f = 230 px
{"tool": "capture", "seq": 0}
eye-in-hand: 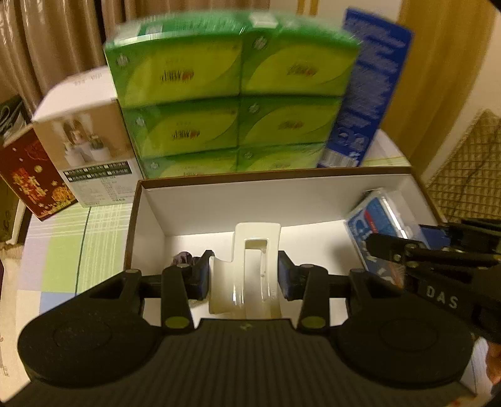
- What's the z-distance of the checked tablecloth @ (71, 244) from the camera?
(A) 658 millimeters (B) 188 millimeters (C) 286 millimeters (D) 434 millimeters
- C
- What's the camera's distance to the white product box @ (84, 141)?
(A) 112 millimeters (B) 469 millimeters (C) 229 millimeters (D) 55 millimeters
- C
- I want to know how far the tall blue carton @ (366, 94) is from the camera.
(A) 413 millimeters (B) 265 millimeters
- B
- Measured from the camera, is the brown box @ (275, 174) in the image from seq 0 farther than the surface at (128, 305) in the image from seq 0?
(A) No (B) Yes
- B
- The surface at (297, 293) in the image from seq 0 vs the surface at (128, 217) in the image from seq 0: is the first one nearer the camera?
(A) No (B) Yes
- B
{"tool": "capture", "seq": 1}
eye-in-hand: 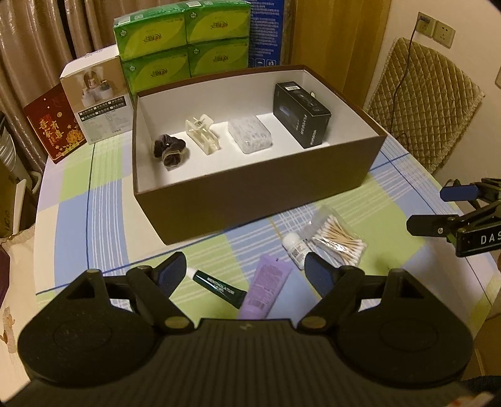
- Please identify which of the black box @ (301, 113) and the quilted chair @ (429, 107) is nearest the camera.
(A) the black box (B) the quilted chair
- A
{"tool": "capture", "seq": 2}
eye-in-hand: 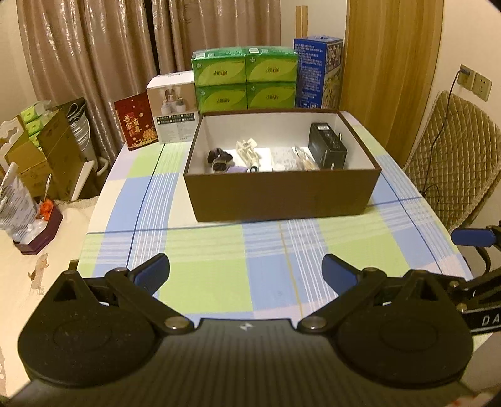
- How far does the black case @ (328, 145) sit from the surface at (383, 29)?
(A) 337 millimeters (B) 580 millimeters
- B
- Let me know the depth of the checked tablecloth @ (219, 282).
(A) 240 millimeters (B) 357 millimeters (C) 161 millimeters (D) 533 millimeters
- B
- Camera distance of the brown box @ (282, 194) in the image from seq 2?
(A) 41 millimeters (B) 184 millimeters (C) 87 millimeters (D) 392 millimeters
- D
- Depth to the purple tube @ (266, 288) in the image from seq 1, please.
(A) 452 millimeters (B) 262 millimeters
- B
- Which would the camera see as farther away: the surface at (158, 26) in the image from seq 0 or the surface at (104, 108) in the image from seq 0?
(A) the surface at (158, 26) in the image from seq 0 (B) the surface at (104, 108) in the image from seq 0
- B
